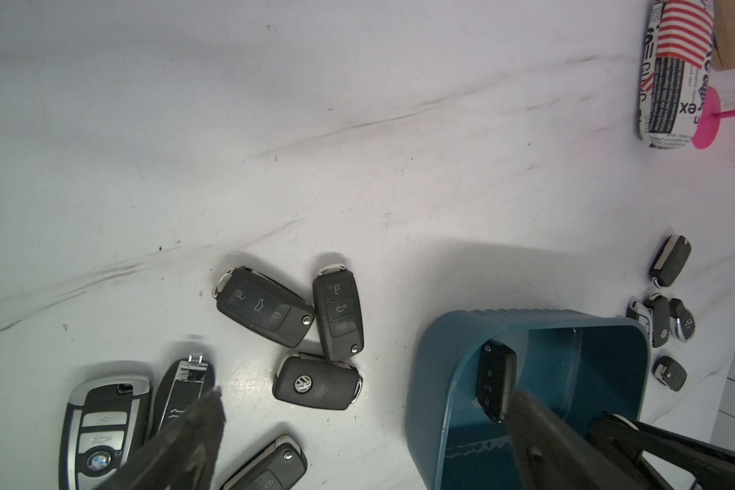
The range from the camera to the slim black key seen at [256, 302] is 19.1 cm.
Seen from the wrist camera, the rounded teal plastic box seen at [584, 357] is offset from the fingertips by 25.8 cm to the right.
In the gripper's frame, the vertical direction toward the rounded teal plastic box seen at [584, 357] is down.
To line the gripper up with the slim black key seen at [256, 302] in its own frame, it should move 6.6 cm to the left and 3.3 cm down.
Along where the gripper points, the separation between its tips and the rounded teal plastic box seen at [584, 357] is 16.7 cm.
